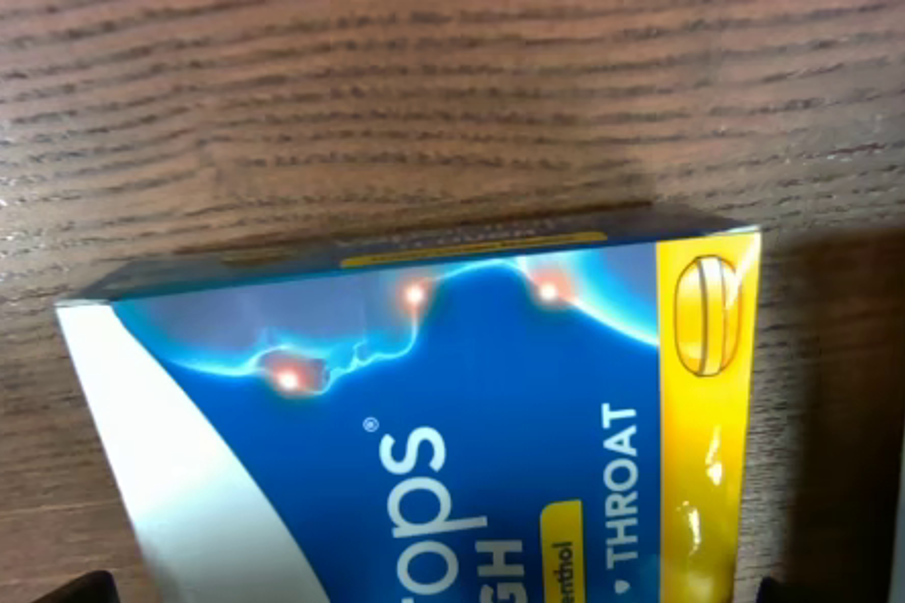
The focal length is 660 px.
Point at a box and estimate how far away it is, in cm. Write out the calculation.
Position in the image: (422, 416)
Edges: (117, 478), (741, 469)
Apparent size = sqrt((741 - 117)^2 + (478 - 469)^2) = 624 px
Real size: about 7.6 cm
Depth = focal length * real size / apparent size = 660 * 7.6 / 624 = 8.0 cm
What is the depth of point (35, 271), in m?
0.10
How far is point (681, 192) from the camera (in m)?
0.10
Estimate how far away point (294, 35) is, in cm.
9.2
